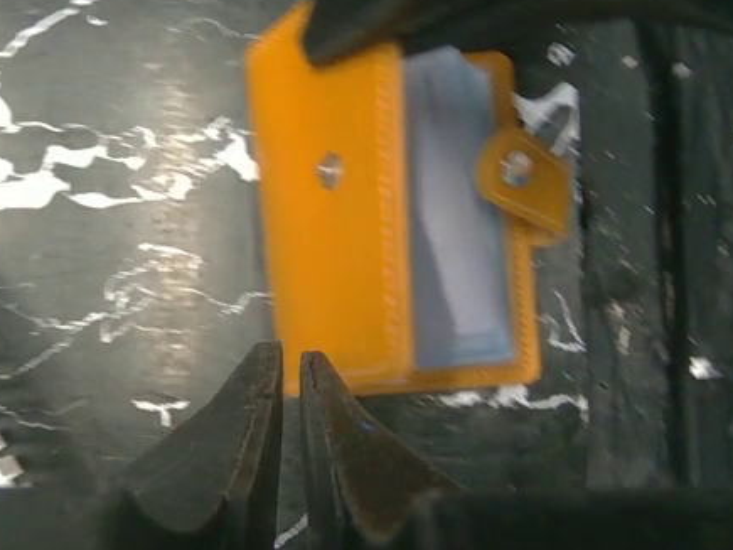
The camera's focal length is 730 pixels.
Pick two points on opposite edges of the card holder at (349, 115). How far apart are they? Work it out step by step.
True span: about 8.7 cm
Edge pixels: (261, 205), (570, 182)
Apparent span = sqrt((570 - 261)^2 + (205 - 182)^2) = 310 px
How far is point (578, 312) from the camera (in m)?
0.226
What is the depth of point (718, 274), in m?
0.233
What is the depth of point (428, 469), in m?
0.088
